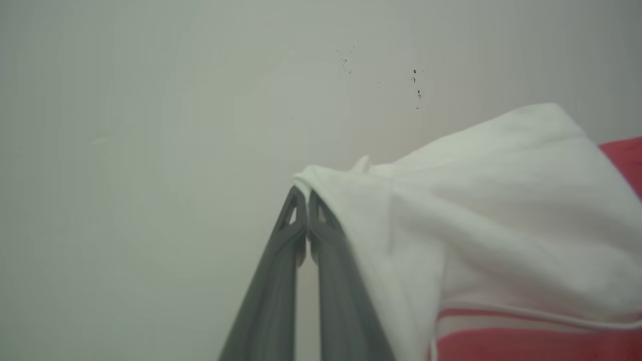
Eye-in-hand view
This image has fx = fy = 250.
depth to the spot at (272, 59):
12 in.
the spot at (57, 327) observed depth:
12 in.
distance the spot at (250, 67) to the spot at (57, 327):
16 in.
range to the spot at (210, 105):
11 in.
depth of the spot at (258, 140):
12 in.
